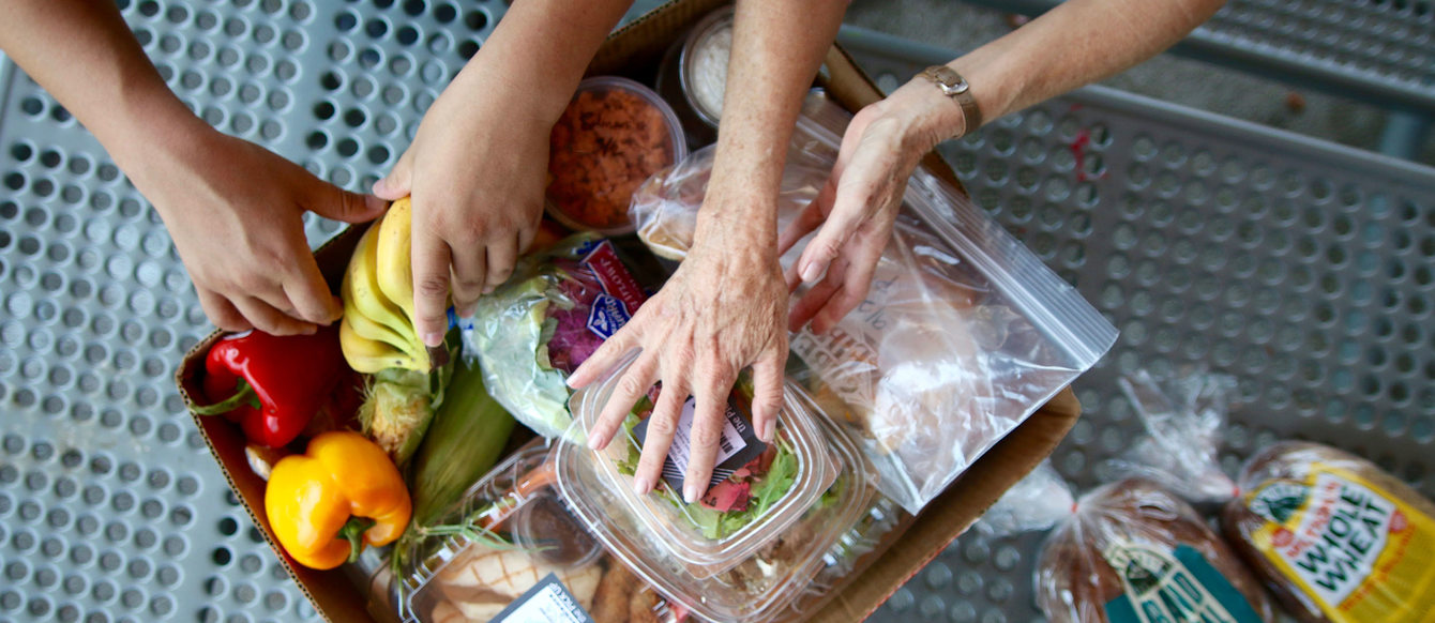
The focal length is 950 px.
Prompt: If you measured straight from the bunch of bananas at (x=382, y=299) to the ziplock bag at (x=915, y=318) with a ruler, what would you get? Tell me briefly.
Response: Best guess: 0.357 metres.

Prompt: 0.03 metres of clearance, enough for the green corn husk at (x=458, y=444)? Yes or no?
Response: no

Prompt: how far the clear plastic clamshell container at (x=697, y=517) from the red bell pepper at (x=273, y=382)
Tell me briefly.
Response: 0.300 metres

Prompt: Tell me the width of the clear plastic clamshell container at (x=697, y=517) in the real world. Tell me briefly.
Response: Just about 0.168 metres.

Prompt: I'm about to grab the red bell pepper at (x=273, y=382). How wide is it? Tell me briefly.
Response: Approximately 0.079 metres.

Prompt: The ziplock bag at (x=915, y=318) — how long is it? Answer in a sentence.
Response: It's 0.289 metres long.

